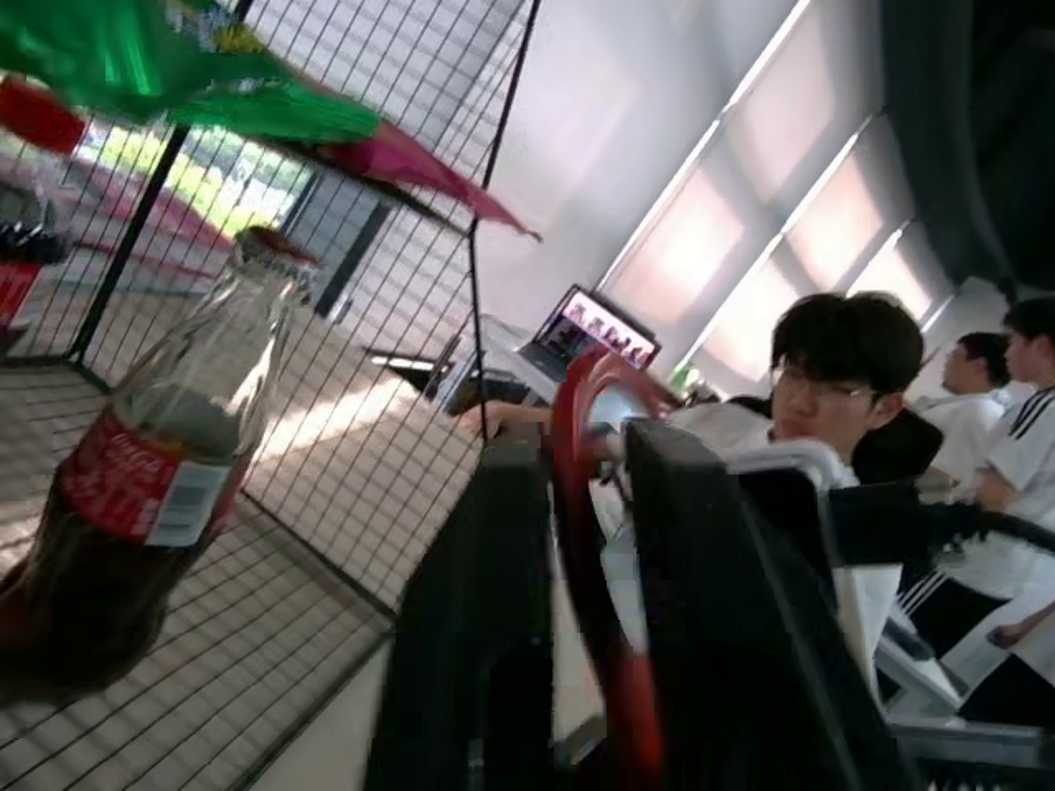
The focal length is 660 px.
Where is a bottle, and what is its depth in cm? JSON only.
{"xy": [144, 490], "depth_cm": 20.6}
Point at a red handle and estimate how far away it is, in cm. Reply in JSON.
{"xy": [623, 671], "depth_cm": 8.3}
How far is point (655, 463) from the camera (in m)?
0.081
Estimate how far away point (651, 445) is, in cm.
8.6
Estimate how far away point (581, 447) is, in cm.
9.1
